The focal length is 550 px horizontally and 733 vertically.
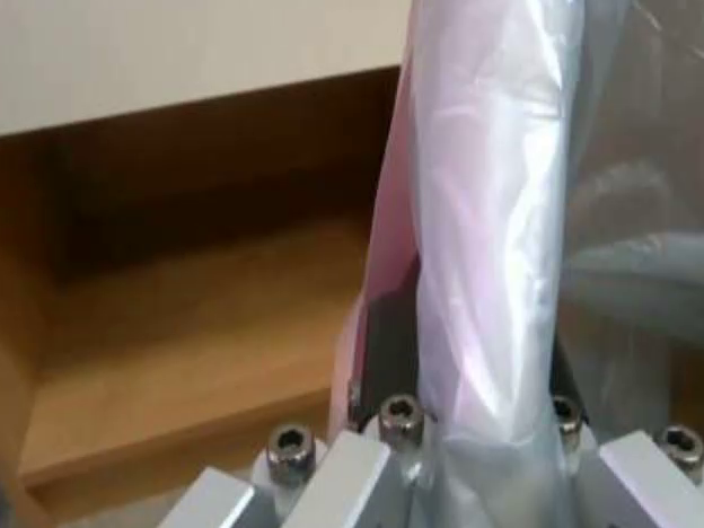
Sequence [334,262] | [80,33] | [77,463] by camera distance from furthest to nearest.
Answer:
1. [334,262]
2. [77,463]
3. [80,33]

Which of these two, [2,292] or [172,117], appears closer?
[2,292]

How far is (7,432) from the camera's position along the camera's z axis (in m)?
0.45

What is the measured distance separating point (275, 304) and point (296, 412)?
0.10 meters

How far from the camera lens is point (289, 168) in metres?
0.72

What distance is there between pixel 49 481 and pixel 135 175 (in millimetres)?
305

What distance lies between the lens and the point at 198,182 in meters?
0.70

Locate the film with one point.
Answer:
[487,315]

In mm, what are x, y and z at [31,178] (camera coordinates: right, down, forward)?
(-312, -63, 565)

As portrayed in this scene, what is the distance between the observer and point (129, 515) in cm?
50.3

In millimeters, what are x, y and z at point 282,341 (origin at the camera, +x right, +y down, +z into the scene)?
(-63, 54, 525)

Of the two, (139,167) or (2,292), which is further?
(139,167)

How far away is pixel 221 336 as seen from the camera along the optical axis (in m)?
0.54

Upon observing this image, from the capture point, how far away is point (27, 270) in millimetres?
527

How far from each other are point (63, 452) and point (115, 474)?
46 millimetres

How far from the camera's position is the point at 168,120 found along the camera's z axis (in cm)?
66.1

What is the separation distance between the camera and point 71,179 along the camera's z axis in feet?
2.18

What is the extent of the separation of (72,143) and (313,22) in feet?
1.40
